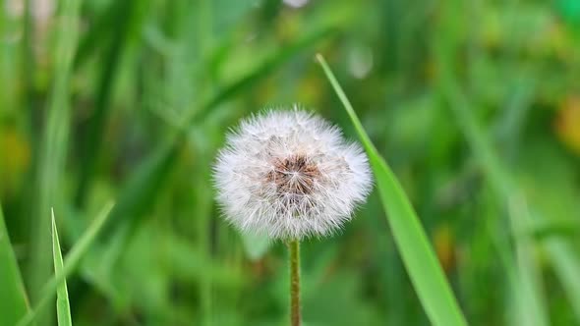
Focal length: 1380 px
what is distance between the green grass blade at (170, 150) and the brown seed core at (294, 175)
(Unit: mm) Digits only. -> 133
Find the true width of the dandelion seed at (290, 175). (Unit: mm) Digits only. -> 41
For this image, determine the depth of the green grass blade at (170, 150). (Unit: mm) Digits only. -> 485
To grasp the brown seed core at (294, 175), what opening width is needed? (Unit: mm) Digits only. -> 14
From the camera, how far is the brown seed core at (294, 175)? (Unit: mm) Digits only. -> 359
